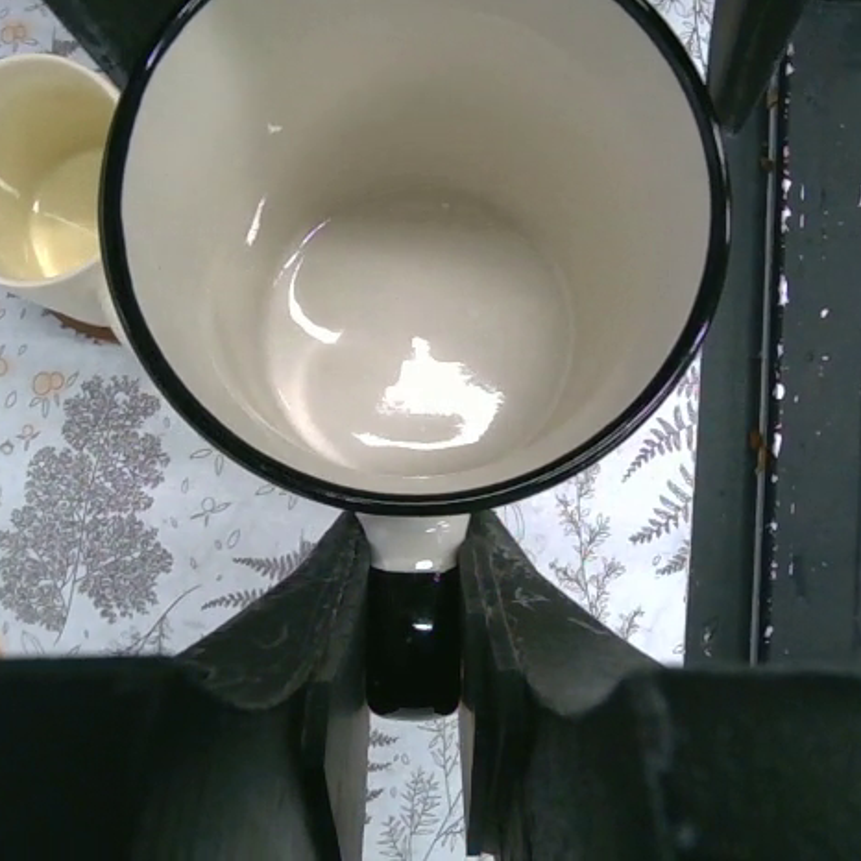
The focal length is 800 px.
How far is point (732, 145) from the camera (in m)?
0.390
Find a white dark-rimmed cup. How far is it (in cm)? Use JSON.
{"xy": [414, 187], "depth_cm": 15.5}
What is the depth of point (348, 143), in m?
0.145
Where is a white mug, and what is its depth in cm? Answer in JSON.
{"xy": [17, 132], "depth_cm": 34.0}
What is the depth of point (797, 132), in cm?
38.2
